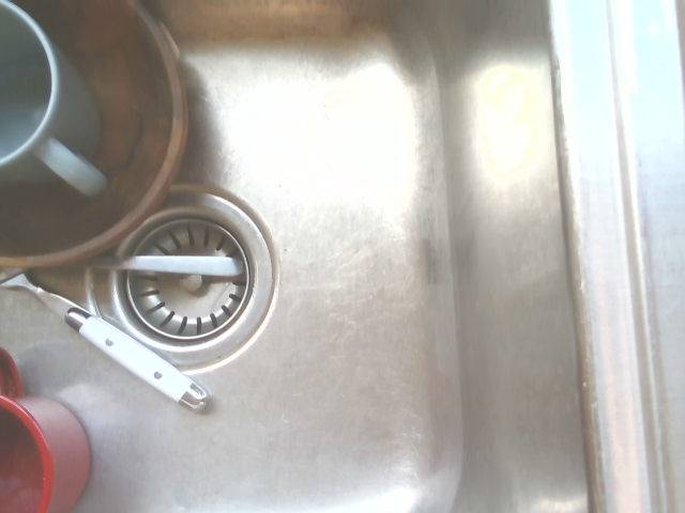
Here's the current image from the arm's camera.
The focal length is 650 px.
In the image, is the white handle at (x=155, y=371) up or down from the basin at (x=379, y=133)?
down
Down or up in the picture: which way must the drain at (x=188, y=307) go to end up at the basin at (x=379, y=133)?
up
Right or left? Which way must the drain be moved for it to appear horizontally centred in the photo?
right
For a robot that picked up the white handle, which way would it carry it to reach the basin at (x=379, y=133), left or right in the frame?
right
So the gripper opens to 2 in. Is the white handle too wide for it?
nope
